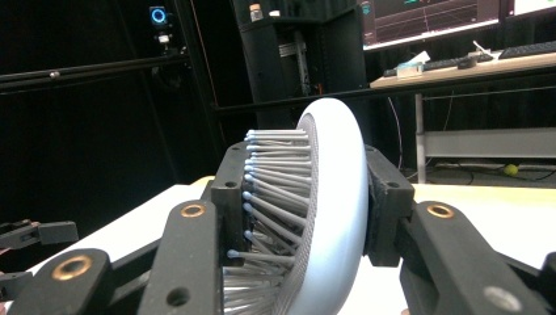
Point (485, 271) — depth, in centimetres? Approximately 5 centimetres.
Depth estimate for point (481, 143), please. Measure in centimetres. Approximately 150 centimetres.
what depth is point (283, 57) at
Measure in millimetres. Approximately 2093 millimetres.
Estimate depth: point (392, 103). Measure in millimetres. Approximately 1628 millimetres.
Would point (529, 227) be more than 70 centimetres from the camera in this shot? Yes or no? No.
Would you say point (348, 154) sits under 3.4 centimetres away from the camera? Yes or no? No.
